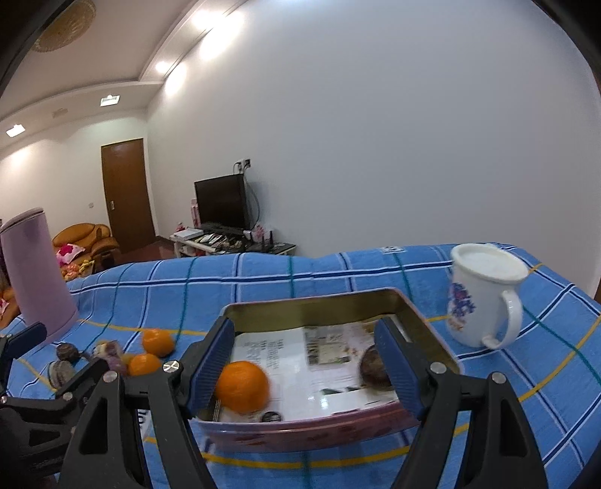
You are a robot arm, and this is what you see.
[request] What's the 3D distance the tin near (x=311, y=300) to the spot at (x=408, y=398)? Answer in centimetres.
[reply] Around 20 cm
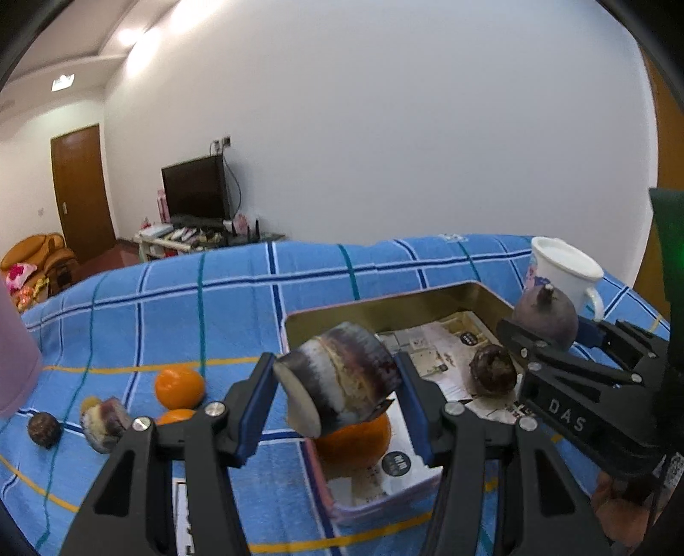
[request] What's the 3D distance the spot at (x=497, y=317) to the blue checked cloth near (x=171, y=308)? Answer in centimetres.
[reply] Around 33 cm
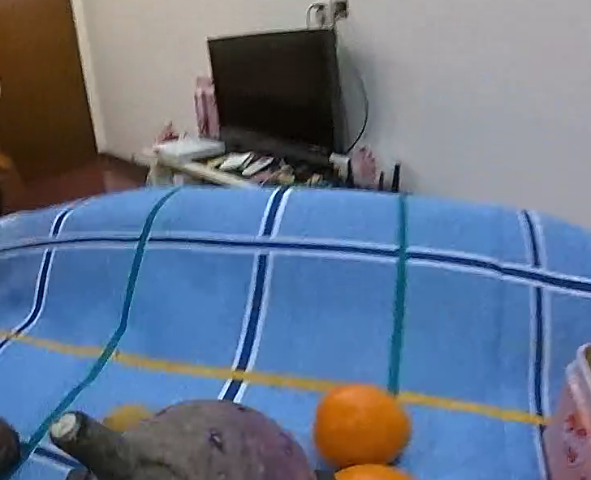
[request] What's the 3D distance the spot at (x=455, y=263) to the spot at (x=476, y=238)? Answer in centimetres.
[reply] Around 2 cm
